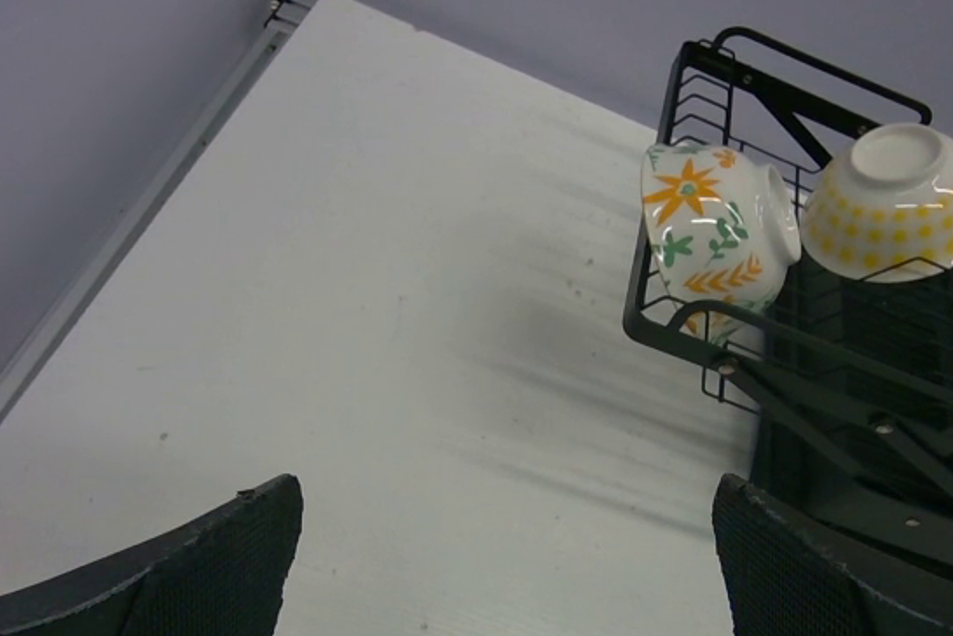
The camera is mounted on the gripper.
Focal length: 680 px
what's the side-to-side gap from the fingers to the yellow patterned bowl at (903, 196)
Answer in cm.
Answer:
right: 24
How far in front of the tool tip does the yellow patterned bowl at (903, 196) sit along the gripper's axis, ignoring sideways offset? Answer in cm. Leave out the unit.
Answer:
29
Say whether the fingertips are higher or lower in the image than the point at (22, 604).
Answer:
higher
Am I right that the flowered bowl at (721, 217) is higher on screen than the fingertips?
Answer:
yes
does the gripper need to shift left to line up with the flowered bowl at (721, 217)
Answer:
no
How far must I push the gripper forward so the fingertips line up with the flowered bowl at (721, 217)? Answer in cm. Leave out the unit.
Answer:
21
